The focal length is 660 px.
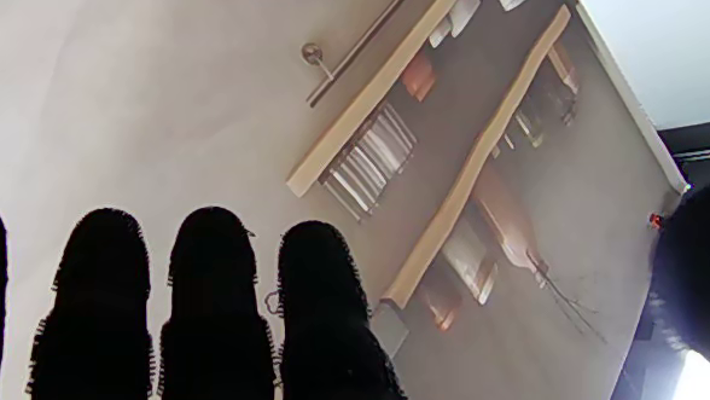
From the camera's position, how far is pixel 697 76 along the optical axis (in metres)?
2.645

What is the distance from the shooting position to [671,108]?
112.03 inches

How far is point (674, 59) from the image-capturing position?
2.594 metres

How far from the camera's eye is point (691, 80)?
104.99 inches

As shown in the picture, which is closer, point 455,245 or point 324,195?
point 324,195

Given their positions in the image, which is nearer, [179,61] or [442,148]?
[179,61]

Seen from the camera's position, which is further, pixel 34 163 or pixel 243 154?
pixel 243 154

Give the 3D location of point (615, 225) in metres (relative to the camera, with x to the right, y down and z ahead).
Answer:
(0.411, 0.039, 1.167)

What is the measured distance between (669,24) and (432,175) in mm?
1904

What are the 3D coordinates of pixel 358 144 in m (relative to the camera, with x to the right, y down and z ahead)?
(0.000, -0.070, 0.832)

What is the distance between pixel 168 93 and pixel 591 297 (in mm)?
734

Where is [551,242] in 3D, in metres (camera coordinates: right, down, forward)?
(0.281, 0.060, 1.047)

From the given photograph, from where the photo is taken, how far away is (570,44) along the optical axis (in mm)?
1149

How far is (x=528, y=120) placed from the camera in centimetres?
105.0

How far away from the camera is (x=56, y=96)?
0.618 meters

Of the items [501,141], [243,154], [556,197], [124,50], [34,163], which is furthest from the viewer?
[556,197]

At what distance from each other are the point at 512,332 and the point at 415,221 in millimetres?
224

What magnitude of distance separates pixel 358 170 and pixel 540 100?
39.3cm

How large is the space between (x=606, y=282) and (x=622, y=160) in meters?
0.220

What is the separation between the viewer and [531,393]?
97.7 cm

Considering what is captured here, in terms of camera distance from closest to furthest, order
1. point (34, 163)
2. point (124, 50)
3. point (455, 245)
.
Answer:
point (34, 163) → point (124, 50) → point (455, 245)

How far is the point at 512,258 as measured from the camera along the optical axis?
3.237ft

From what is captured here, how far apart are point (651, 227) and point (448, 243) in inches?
20.09
